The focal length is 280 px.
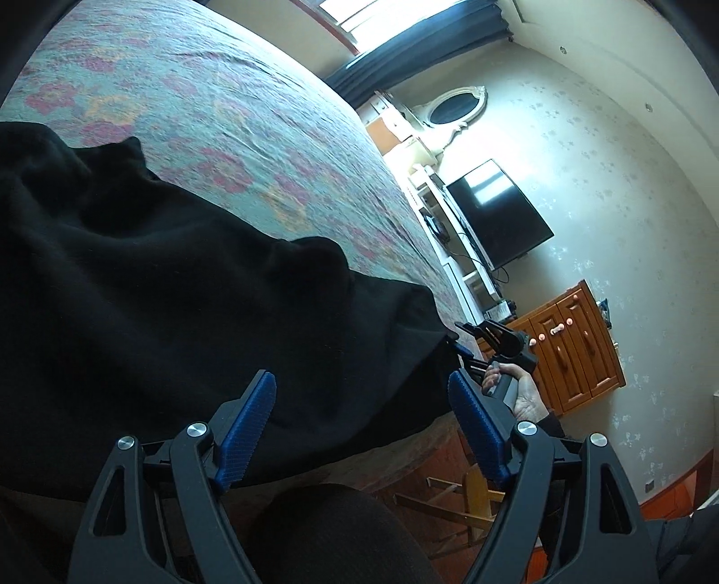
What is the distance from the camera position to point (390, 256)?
50.7 cm

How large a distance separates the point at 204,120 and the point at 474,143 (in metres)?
2.574

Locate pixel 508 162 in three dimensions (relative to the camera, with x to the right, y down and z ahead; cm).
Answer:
(125.9, -118.3, 189.3)

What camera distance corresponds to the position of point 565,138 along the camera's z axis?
5.165ft

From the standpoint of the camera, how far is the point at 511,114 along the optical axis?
6.233 feet

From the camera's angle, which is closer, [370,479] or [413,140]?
[370,479]

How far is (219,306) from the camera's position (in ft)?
0.556

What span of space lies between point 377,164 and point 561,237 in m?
1.537

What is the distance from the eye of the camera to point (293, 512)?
158 millimetres

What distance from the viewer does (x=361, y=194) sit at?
564 millimetres

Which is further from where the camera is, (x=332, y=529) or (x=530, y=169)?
(x=530, y=169)

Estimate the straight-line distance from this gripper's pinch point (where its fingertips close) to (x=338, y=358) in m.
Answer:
0.113

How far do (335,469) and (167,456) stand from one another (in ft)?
0.640

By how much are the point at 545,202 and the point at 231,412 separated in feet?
7.541

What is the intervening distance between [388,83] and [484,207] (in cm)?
202.1

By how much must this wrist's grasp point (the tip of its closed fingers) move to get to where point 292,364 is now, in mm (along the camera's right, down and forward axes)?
(-52, 14, 73)

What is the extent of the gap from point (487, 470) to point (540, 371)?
1498 millimetres

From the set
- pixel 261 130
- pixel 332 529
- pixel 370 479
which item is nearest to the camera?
pixel 332 529

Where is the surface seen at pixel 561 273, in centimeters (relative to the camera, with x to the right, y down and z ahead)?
(139.8, -19.0, 154.4)

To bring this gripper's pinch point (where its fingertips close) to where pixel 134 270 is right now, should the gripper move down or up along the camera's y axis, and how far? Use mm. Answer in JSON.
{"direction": "up", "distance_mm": 53}

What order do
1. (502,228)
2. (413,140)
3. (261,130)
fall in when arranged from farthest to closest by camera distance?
(413,140) > (502,228) > (261,130)

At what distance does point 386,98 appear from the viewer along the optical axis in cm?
239.2

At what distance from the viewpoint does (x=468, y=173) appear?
1924 millimetres

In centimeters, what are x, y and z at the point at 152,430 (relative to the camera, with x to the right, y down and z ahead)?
(-11.0, 6.8, 10.2)

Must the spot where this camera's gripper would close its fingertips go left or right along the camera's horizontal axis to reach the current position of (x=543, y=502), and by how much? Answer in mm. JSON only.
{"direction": "right", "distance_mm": 43}

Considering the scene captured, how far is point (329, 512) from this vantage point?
166 millimetres

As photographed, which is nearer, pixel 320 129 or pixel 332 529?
pixel 332 529
